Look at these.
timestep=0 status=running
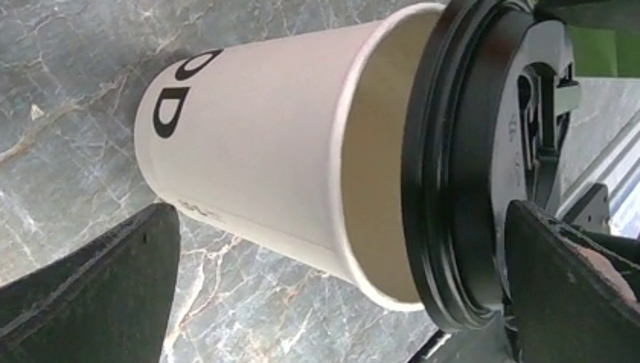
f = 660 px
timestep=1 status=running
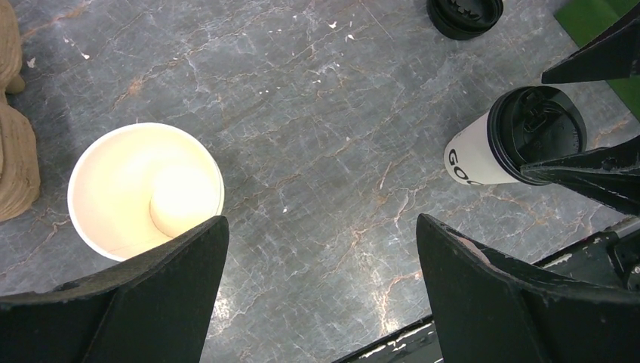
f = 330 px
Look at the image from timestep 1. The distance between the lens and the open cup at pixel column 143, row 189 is twenty-seven centimetres.
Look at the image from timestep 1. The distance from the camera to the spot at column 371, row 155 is thirty-seven centimetres.
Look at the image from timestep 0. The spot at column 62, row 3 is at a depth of twenty-two centimetres.
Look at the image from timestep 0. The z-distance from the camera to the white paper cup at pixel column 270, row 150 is seventeen centimetres.
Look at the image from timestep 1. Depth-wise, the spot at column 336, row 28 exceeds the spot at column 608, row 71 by thirteen centimetres.
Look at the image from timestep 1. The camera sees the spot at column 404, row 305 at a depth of thirty-five centimetres.
